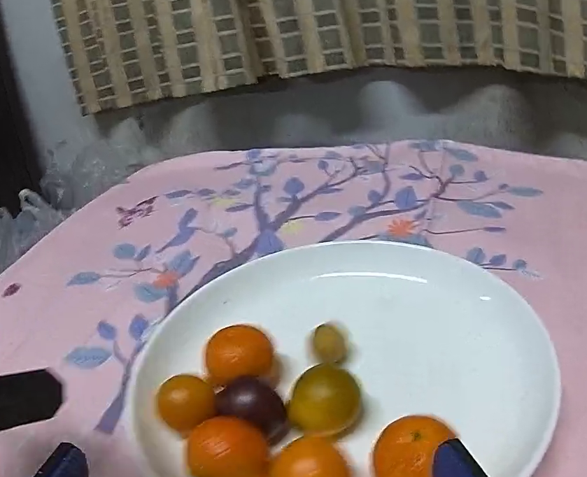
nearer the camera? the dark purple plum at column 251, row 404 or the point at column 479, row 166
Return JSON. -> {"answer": "dark purple plum at column 251, row 404"}
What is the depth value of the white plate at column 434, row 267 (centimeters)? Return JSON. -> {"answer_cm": 31.1}
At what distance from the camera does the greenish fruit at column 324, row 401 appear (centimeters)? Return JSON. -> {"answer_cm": 20.4}
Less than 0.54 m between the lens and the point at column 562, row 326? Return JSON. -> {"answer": true}
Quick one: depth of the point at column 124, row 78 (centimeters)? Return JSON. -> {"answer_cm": 106.9}
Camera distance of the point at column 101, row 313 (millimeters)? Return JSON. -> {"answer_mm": 367}
